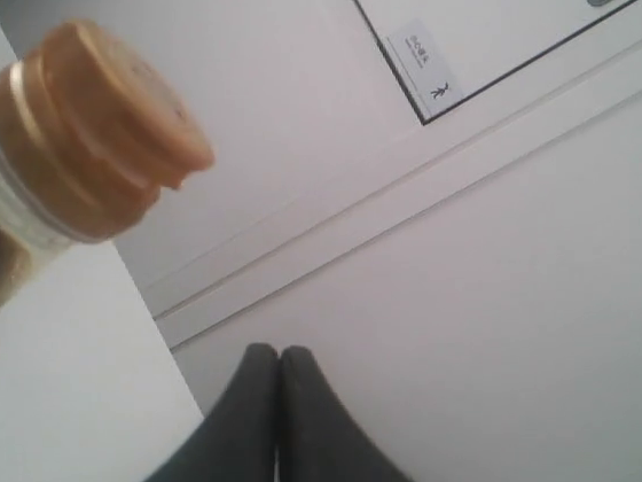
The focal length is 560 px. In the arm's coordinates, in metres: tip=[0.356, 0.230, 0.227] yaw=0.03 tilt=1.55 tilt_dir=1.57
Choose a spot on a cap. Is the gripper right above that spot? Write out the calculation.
Cap: pixel (99, 116)
Going straight down, the gripper lands: below the image
Gap right in the image ≈ -0.065 m
Gap up in the image ≈ 0.011 m
Image right, in the arm's axes = (cos(yaw), sin(yaw)) = (cos(0.03), sin(0.03)) = (1.000, 0.030)
Image up, in the arm's axes = (-sin(yaw), cos(yaw)) = (-0.030, 1.000)
Move = gap right * image right + gap up * image up = -0.065 * (1.000, 0.030) + 0.011 * (-0.030, 1.000) = (-0.065, 0.009) m
Goal = tip + move = (0.356, 0.230) + (-0.065, 0.009) = (0.291, 0.239) m
Distance to move = sqrt((-0.065)^2 + 0.009^2) = 0.066 m
Lined up (within 0.02 m)? 0.066 >= 0.02, so no
